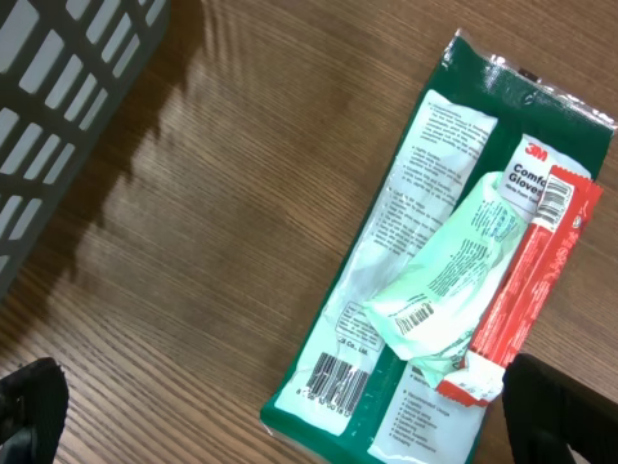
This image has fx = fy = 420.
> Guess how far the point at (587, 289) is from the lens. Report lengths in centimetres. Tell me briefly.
Somewhere near 30.7 cm.
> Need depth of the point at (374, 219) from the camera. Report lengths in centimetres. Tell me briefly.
Somewhere near 28.0 cm.
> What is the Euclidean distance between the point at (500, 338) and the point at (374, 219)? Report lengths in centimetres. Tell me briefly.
Roughly 10.2 cm in a straight line.
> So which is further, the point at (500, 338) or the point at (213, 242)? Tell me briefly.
The point at (213, 242) is deeper.
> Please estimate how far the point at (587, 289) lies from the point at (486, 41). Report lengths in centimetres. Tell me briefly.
19.3 cm or so.
